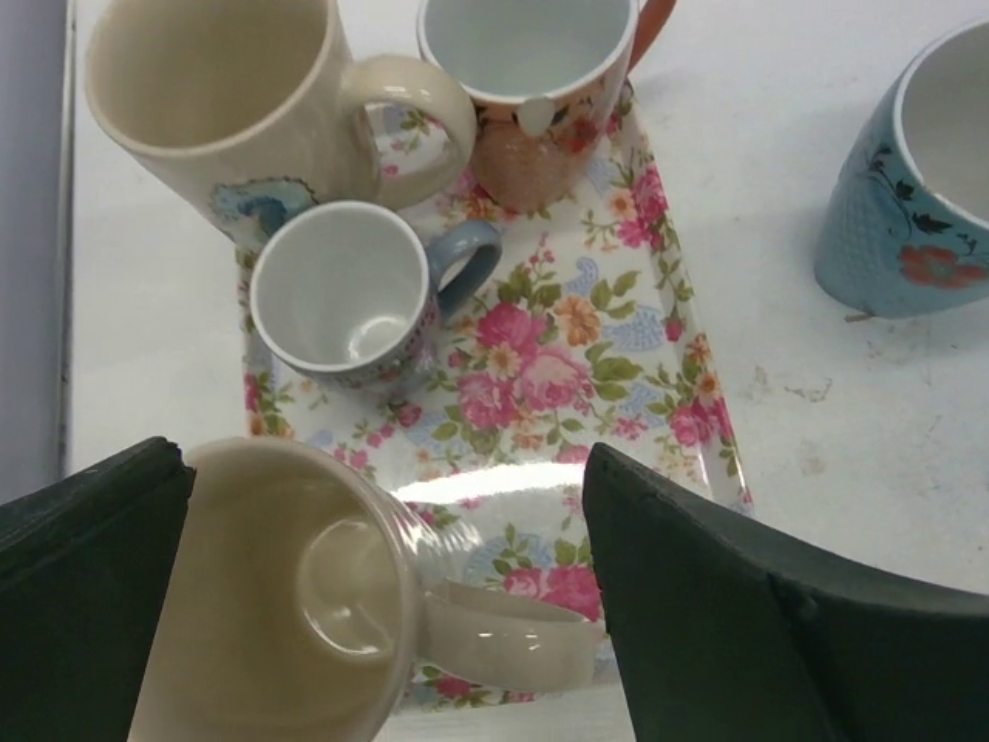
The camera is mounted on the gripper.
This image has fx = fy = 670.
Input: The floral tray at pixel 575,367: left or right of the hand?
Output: right
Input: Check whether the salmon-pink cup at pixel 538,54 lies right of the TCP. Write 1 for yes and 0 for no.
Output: 1
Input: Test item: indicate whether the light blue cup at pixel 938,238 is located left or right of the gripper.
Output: right
